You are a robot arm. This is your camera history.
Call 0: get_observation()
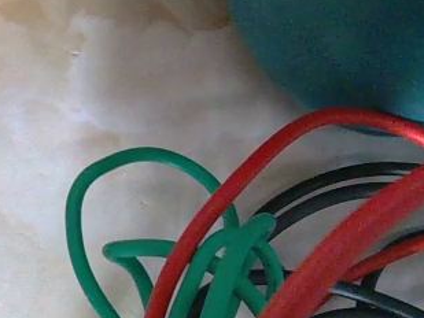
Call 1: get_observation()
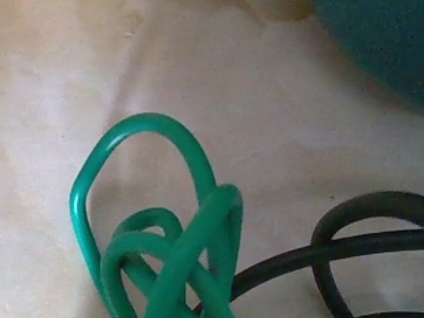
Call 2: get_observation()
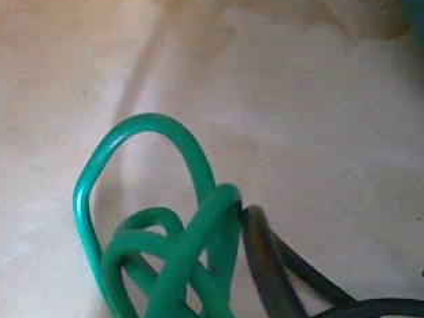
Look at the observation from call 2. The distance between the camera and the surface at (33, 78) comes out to 0.11 m.
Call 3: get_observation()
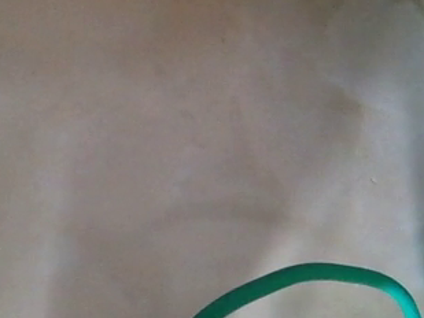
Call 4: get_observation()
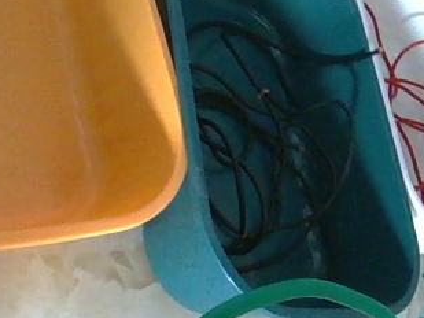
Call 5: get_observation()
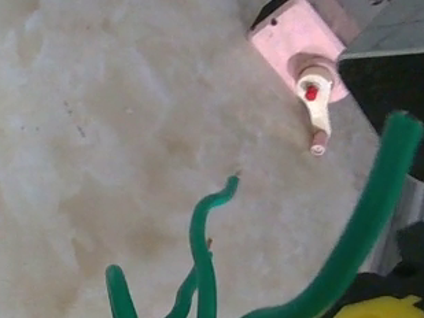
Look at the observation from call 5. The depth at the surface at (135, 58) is 0.33 m.
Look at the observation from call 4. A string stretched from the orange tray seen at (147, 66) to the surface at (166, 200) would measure 0.07 m.
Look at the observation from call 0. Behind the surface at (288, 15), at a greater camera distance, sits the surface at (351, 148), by 0.04 m.
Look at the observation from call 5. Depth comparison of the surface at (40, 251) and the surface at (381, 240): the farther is the surface at (381, 240).
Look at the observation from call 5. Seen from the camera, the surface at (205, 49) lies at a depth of 0.39 m.
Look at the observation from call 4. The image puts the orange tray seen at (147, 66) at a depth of 0.25 m.
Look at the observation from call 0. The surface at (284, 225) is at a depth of 0.12 m.
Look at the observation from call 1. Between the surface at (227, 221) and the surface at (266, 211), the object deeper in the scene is the surface at (266, 211).
